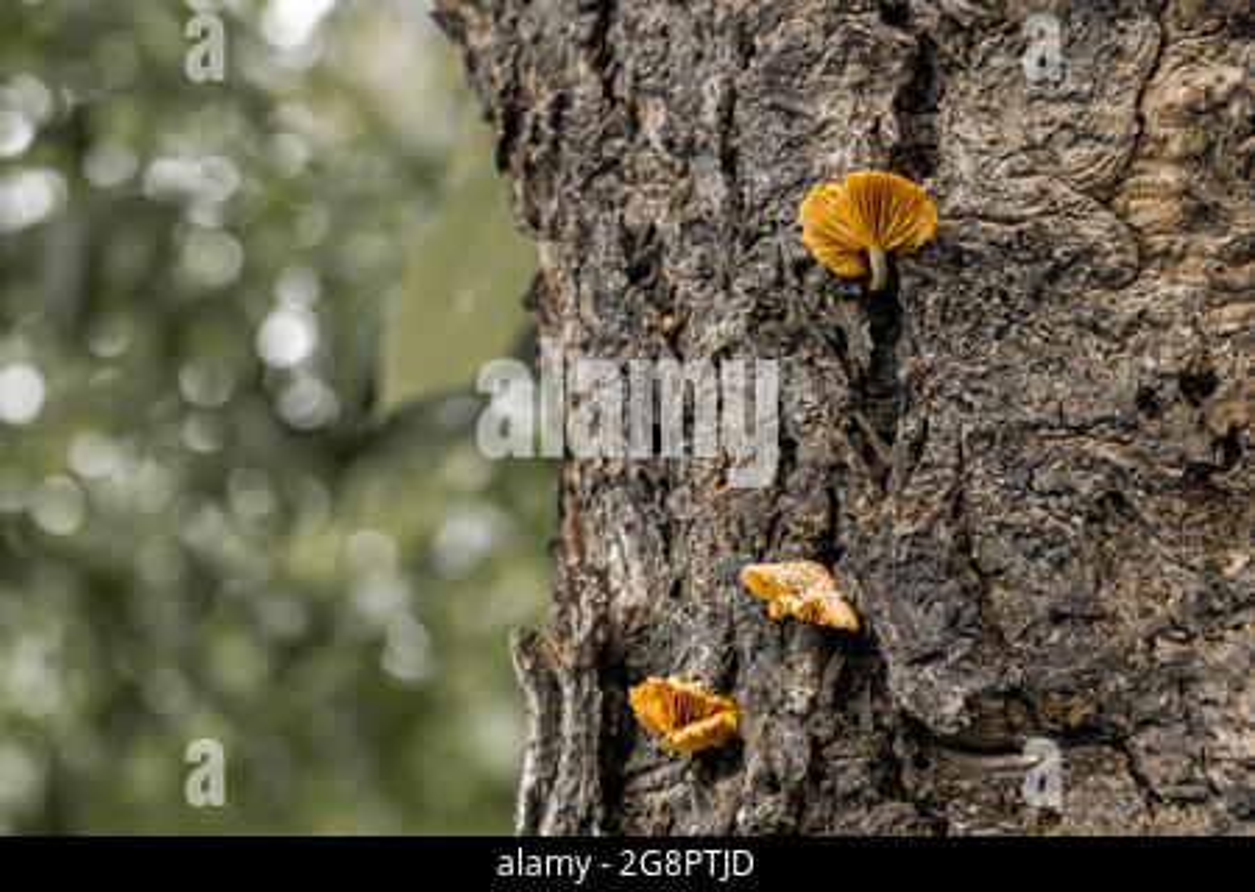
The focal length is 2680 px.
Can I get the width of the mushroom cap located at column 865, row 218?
0.022 m.
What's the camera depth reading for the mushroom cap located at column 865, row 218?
0.457 m.
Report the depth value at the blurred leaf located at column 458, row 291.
0.674 m.
